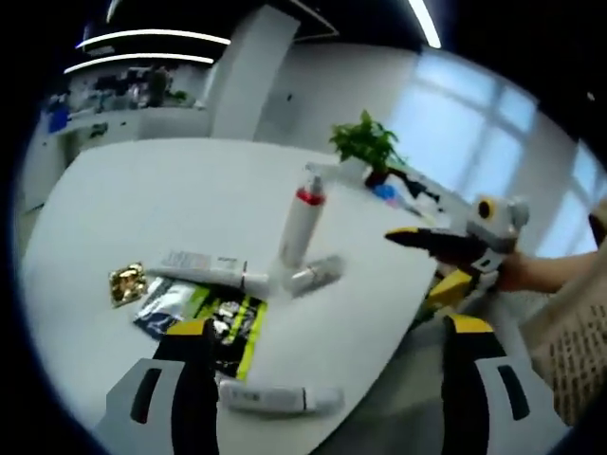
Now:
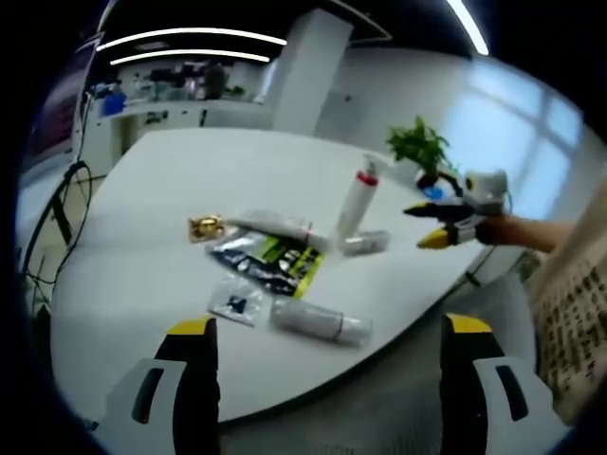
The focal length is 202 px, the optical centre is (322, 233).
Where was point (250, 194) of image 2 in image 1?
[175, 226]
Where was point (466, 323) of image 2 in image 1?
on the gripper
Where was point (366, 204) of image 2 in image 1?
[312, 227]
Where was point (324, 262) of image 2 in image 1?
[269, 311]
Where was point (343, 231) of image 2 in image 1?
[288, 265]
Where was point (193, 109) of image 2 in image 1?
[132, 119]
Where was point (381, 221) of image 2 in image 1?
[331, 241]
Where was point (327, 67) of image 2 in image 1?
[270, 66]
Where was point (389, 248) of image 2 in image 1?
[344, 275]
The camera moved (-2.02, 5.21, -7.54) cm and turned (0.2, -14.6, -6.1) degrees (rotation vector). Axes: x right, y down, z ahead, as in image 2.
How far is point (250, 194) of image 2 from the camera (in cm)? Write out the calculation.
In image 1: (175, 226)
Lens distortion: too large to triangulate
Estimated depth: about 43.2 cm
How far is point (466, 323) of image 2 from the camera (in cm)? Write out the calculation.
In image 1: it moves with the camera, so can't triangulate
Estimated depth: about 8.0 cm
